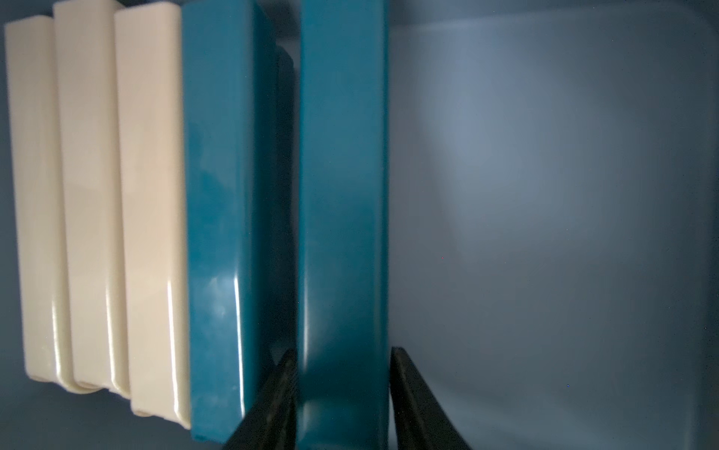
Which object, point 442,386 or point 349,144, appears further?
point 442,386

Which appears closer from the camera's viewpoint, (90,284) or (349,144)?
(349,144)

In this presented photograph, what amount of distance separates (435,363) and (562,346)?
0.151 ft

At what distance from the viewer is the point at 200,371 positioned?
0.082 m

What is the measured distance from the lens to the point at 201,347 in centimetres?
8.1

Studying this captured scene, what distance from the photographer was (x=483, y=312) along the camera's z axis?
3.84 inches

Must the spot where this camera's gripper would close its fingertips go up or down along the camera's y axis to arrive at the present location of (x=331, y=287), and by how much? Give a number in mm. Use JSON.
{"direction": "up", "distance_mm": 33}

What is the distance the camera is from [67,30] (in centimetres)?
9.0

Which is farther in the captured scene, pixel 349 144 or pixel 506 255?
pixel 506 255

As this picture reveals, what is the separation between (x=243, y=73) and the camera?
3.09 inches

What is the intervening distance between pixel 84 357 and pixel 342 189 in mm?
116

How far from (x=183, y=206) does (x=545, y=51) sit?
0.138m

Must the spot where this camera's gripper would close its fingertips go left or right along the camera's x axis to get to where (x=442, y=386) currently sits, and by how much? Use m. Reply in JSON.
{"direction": "right", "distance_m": 0.036}

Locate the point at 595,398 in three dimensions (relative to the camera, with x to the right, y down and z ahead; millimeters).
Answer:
(89, 59, 91)

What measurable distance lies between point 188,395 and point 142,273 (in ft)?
0.140

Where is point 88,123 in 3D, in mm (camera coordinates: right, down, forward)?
(-95, -33, 91)

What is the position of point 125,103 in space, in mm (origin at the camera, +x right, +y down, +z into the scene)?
(-78, -38, 87)

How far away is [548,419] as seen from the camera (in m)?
0.094

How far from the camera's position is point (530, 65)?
0.300 feet

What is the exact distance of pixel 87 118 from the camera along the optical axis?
0.298ft

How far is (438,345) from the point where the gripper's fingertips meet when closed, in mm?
36

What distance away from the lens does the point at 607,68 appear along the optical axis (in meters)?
0.087

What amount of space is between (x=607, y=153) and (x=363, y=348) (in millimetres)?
104

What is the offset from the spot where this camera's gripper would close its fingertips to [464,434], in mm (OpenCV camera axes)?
(45, 28, 5)

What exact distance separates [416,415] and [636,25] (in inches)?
5.37
